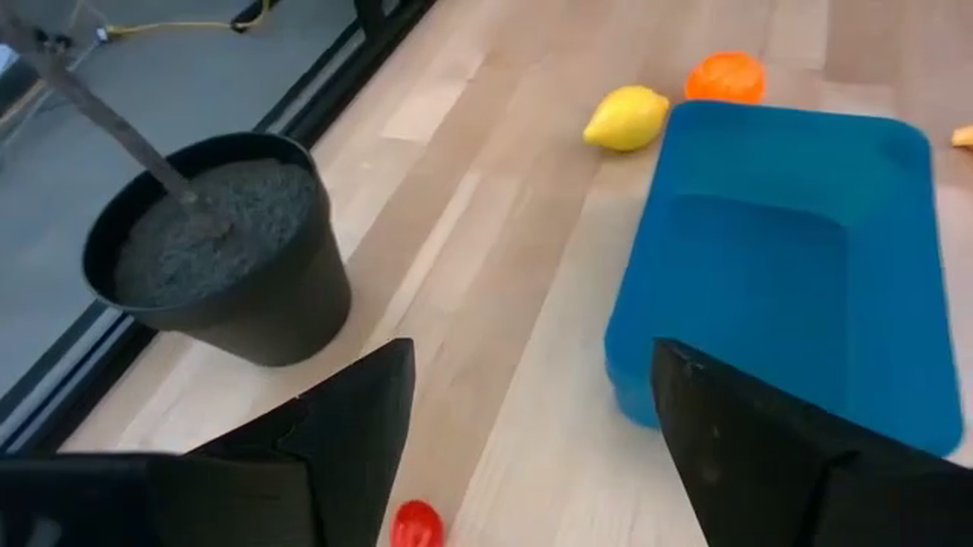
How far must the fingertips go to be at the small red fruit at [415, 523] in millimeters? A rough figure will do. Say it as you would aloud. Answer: one hundred fifty millimetres
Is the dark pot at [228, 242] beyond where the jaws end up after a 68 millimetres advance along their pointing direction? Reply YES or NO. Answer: YES
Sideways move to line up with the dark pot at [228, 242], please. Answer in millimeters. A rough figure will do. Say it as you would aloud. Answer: one hundred forty-six millimetres to the left
